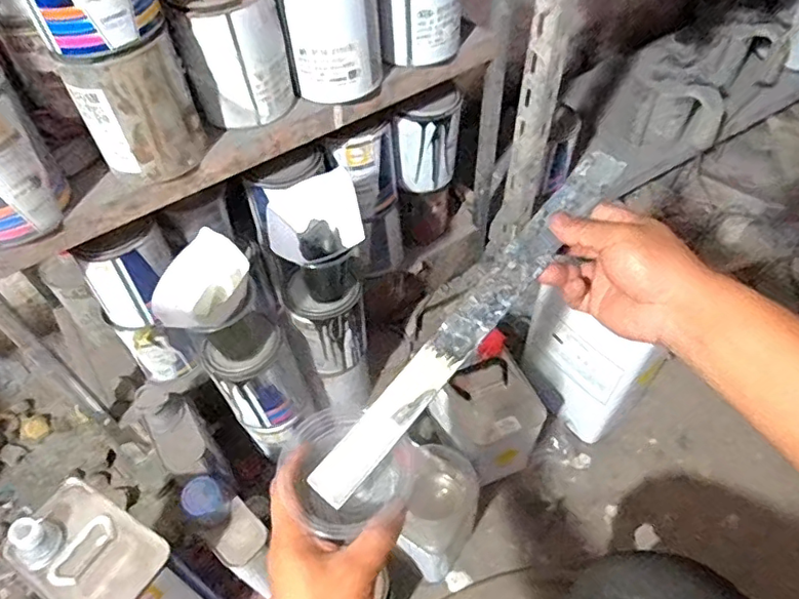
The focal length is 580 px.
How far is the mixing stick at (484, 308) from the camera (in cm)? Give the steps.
Edge pixels: (614, 158), (320, 497)
True size: about 33.2 cm
Size in the image = sqrt((614 - 320)^2 + (497 - 158)^2) = 449 px
Distance = focal length * true size / size in the image = 580 * 33.2 / 449 = 42.9 cm
